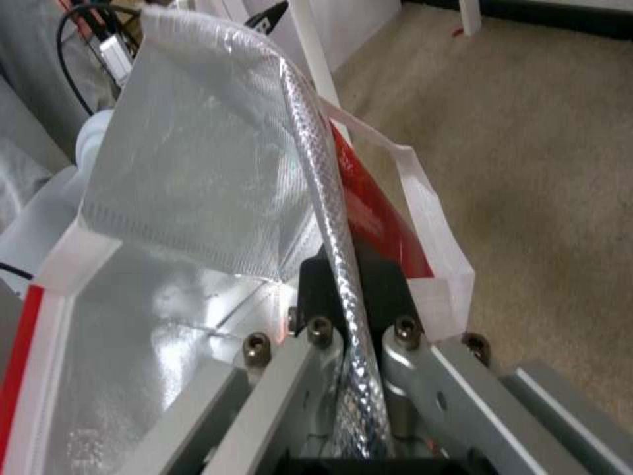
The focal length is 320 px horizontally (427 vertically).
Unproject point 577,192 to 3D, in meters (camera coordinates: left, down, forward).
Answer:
(-0.509, -0.072, 0.617)

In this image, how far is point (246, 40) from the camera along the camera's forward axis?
0.142 m

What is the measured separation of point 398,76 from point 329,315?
116.6 centimetres

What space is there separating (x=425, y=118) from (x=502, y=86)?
0.205m

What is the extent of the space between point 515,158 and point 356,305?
2.564ft

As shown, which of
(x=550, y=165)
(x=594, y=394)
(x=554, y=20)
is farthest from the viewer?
(x=554, y=20)

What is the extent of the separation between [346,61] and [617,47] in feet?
3.003

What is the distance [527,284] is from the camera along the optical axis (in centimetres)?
57.1

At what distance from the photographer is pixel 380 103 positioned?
111.0 centimetres

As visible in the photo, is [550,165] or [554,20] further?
[554,20]

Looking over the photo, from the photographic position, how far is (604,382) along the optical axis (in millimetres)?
450

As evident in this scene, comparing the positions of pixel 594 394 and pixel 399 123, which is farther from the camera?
pixel 399 123

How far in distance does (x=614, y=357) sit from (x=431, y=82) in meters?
0.760

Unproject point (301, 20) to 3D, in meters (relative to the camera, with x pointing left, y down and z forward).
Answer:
(0.041, -0.437, 0.840)

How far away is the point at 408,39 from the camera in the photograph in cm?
123.1

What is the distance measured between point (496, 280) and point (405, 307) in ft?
1.922

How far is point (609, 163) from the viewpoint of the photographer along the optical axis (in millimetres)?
616

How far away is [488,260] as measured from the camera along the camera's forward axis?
62.9 centimetres

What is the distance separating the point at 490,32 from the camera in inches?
39.09

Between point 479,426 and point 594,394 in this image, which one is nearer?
point 479,426

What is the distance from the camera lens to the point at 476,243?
660mm

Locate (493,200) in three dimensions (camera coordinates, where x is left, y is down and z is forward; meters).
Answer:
(-0.388, -0.066, 0.698)

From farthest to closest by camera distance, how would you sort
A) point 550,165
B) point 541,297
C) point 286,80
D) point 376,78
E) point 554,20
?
1. point 376,78
2. point 554,20
3. point 550,165
4. point 541,297
5. point 286,80
